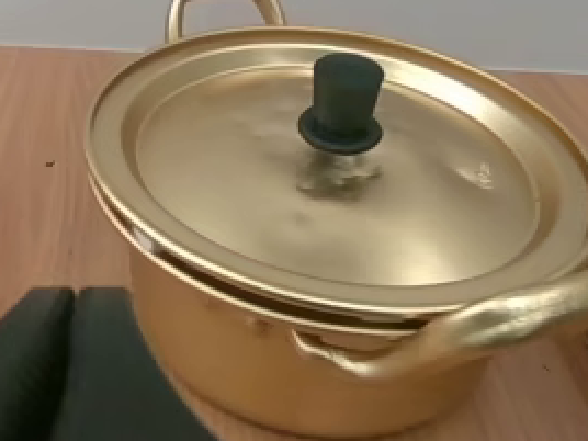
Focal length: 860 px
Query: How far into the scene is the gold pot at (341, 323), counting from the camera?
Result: Roughly 9.1 inches
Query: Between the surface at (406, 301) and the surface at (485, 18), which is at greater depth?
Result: The surface at (485, 18)
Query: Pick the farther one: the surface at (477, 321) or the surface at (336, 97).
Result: The surface at (336, 97)
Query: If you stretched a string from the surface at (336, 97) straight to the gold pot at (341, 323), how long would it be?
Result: Roughly 3.1 inches
